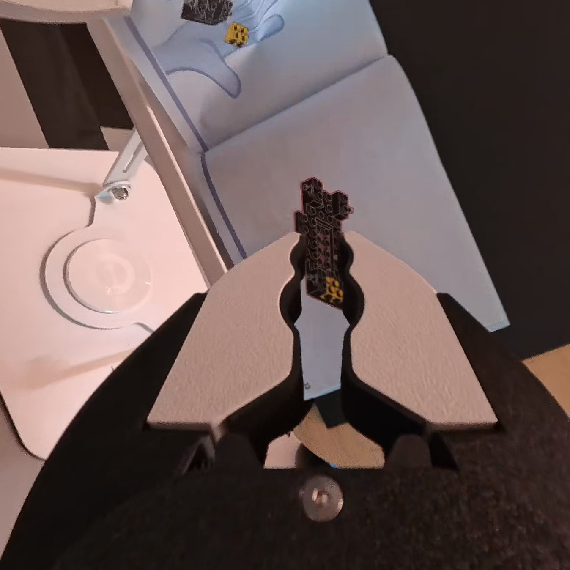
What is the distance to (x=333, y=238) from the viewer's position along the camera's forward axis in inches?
5.96

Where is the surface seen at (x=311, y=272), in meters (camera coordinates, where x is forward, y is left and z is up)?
(0.156, -0.013, 0.007)

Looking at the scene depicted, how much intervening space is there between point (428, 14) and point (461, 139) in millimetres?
54

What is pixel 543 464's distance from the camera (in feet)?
0.182

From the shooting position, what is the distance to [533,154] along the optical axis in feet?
0.425

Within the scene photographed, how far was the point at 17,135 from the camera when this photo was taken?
0.282m

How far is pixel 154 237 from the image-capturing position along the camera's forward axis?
0.334m

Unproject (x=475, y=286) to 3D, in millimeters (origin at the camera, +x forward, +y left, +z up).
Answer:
(145, -86, 0)

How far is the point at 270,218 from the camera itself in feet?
0.530

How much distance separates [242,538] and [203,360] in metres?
0.037

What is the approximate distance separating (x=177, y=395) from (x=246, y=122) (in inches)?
5.11

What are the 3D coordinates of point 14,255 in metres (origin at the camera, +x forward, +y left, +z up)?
(0.258, 0.184, 0.024)

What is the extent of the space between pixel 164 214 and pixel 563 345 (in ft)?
1.094

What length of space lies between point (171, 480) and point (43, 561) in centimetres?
1.8

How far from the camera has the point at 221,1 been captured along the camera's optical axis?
0.120 m

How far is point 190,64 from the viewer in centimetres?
14.2

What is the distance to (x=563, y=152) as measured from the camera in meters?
0.127

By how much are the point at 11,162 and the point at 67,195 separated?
0.129 feet
